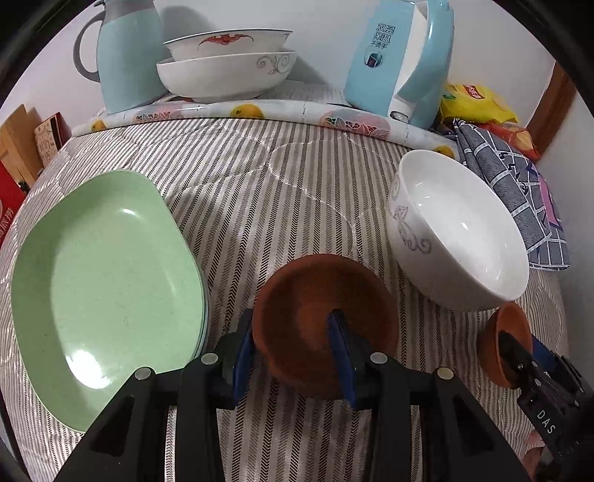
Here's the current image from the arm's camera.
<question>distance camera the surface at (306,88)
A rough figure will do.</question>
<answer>30 cm</answer>
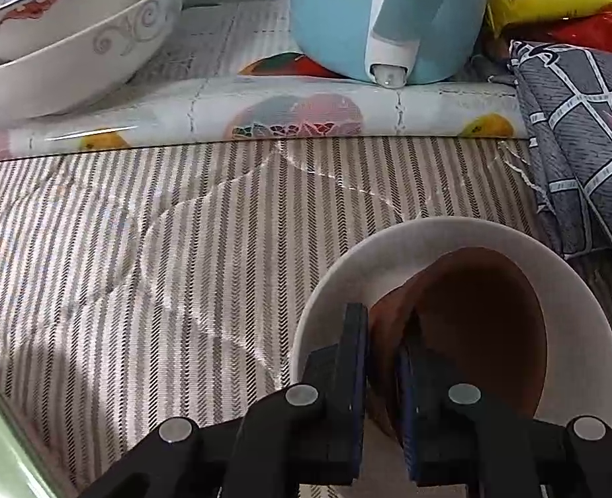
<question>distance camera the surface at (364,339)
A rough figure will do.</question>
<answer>10 cm</answer>
